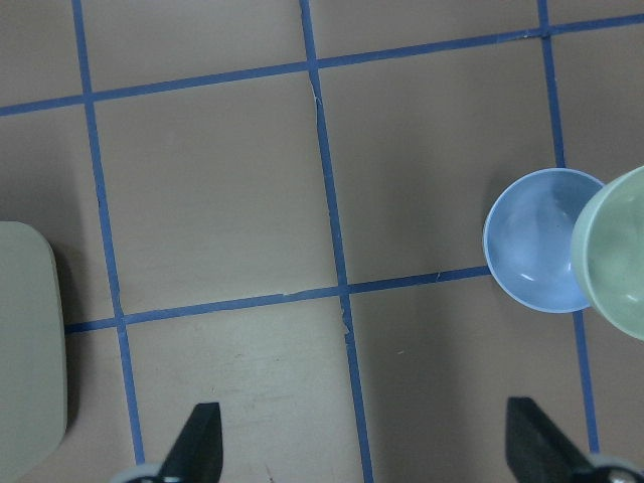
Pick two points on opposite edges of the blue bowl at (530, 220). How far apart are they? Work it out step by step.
Actual size ~ 12.8 cm
Edge pixels: (531, 307), (548, 169)
Size in pixels = sqrt((548 - 531)**2 + (307 - 169)**2) = 139 px
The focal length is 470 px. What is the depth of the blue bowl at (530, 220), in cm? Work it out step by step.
Distance from the camera = focal length * actual size / size in pixels = 470 * 12.8 / 139 = 43.3 cm
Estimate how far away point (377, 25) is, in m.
0.481
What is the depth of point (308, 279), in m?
0.489
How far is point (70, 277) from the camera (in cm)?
49.2
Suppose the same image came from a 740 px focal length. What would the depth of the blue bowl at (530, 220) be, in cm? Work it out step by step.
Distance from the camera = focal length * actual size / size in pixels = 740 * 12.8 / 139 = 68.1 cm
